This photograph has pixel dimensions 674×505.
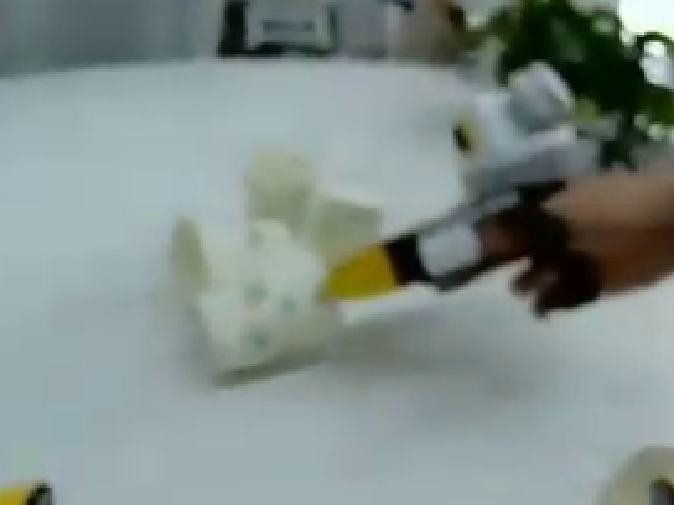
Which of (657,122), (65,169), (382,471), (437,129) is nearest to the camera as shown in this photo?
(382,471)

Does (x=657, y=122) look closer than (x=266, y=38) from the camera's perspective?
Yes

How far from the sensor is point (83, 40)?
937mm

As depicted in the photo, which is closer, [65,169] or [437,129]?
[65,169]

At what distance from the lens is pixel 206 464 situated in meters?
0.275

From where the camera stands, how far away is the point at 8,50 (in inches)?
34.06

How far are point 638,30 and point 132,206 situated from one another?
77.1cm

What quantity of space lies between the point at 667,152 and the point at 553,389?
55.4 cm

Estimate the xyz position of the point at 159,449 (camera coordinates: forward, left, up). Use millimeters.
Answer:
(277, 102, -113)

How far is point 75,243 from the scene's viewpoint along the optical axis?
435 mm

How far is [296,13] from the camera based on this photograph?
2737 millimetres

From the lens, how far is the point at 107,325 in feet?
1.171

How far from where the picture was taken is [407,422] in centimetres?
32.5

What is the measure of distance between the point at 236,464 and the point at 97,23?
987 mm

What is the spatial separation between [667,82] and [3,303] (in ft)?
2.846

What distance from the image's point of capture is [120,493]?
0.810ft

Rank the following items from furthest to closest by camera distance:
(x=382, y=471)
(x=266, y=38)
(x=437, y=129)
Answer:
(x=266, y=38)
(x=437, y=129)
(x=382, y=471)

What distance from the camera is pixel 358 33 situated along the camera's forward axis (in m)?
2.523

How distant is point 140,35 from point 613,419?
3.512ft

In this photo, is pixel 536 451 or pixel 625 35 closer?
pixel 536 451

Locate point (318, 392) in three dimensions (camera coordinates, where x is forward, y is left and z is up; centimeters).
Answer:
(33.7, 1.2, -9.1)

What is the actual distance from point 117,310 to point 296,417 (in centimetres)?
16.1

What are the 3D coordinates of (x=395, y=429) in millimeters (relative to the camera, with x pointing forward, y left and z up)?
(319, -37, -111)
